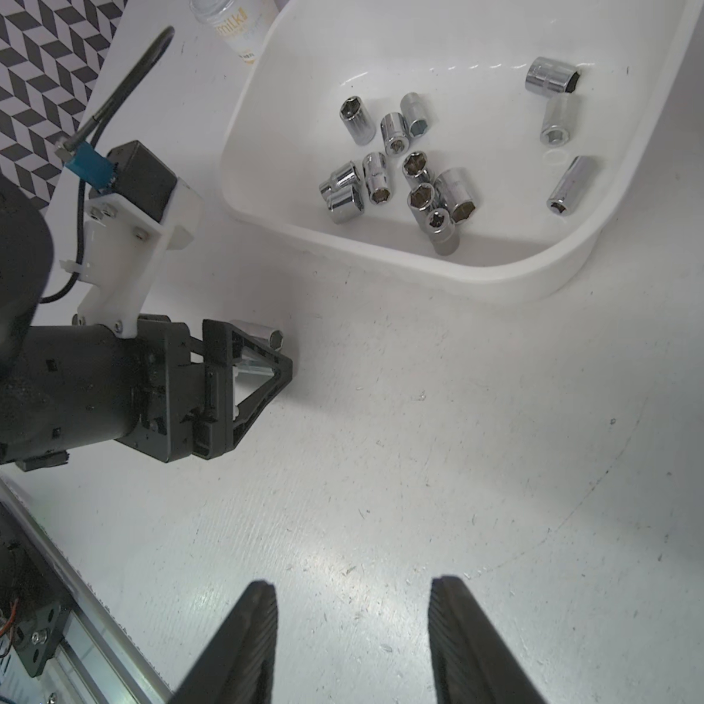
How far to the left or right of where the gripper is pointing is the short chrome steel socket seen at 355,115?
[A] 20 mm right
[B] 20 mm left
A
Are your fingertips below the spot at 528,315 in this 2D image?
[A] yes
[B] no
A
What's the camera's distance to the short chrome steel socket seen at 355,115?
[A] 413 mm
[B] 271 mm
B
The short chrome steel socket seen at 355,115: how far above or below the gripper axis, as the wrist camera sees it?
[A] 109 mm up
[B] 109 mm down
A
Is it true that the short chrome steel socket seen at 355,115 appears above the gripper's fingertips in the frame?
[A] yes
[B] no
A
